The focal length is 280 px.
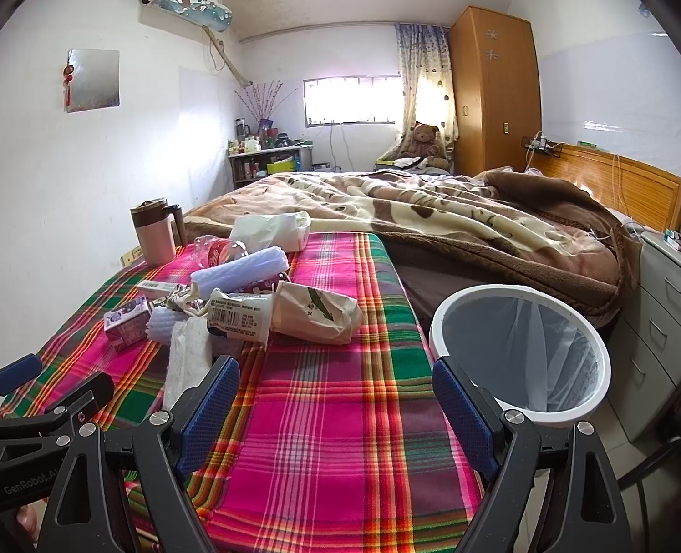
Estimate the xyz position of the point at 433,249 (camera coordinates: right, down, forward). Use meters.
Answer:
(0.197, -0.058, 0.575)

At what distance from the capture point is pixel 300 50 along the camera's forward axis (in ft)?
6.816

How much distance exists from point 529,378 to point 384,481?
32.5 cm

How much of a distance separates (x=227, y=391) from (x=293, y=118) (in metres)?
2.836

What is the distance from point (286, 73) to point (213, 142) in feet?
3.434

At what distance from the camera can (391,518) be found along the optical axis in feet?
0.404

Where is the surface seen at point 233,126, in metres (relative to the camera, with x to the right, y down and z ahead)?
(-0.987, -1.421, 2.236)

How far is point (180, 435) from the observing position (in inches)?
2.38

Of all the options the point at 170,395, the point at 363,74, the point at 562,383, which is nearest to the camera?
the point at 170,395

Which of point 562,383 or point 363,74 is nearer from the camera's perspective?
point 562,383

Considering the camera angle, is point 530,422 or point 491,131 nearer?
point 530,422

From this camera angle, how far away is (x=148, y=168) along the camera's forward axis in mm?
1298

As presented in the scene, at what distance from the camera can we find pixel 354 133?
2.455 metres

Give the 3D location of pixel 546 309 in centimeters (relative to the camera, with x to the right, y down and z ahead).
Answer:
(29.4, 4.4, 32.1)

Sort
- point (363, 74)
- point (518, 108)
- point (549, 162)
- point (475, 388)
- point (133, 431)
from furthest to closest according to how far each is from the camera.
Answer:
point (363, 74)
point (518, 108)
point (549, 162)
point (475, 388)
point (133, 431)

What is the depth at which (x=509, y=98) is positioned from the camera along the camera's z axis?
1.460m

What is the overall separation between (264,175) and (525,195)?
6.789 feet

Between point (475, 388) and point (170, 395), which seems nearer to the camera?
point (475, 388)

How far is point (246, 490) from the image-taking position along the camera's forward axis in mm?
141

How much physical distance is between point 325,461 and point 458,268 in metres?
0.512

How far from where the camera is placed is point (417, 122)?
2.247 m

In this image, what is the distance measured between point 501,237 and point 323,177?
1.136m

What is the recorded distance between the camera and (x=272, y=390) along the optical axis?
0.225 meters
